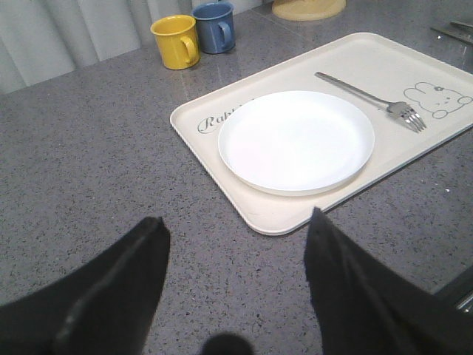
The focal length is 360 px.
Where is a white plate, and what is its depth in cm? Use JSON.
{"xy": [291, 143], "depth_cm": 44.4}
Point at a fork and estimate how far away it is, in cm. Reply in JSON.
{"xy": [400, 109], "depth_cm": 45.9}
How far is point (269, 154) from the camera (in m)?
0.436
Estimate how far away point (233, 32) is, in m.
0.635
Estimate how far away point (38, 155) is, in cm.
49.9
